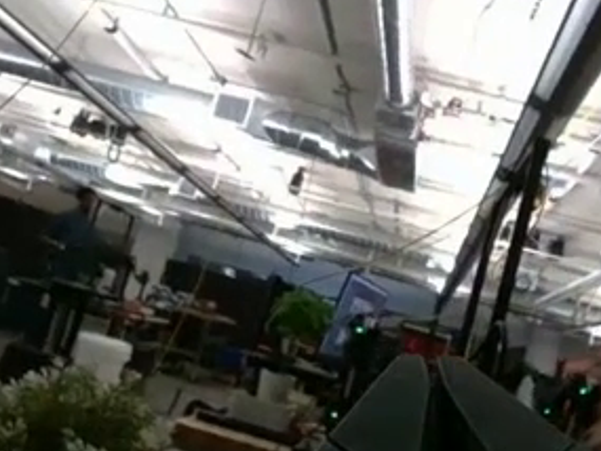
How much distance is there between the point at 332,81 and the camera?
176.02 inches

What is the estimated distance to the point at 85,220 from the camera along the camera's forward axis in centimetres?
528.9

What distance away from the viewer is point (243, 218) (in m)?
5.445

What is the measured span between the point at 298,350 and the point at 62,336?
2503 mm

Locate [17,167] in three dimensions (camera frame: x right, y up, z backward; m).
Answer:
(-2.109, 0.427, -5.444)

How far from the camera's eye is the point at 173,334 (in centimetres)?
503.8

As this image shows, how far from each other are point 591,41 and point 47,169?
4534mm

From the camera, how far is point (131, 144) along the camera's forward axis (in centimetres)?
548.4

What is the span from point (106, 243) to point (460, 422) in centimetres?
541.4

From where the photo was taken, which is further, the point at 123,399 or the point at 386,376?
the point at 123,399

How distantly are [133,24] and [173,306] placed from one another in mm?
1951

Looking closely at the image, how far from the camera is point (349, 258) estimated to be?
5336 millimetres

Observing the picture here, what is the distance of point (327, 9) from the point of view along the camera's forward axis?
12.156 feet

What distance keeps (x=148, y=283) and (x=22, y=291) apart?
0.853 metres

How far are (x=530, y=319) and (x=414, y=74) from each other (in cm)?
217.1

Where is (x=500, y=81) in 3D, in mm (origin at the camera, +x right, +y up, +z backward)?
(1124, 805, -3768)

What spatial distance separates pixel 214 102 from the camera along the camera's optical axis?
16.743ft

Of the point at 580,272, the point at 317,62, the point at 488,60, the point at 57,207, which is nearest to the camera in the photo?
the point at 488,60

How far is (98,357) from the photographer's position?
4637mm

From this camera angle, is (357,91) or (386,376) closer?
(386,376)

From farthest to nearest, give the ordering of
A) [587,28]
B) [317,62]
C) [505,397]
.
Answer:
[317,62] → [587,28] → [505,397]

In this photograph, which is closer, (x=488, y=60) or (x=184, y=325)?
(x=488, y=60)

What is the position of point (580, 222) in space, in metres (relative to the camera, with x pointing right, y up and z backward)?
(2.085, 0.027, -4.886)
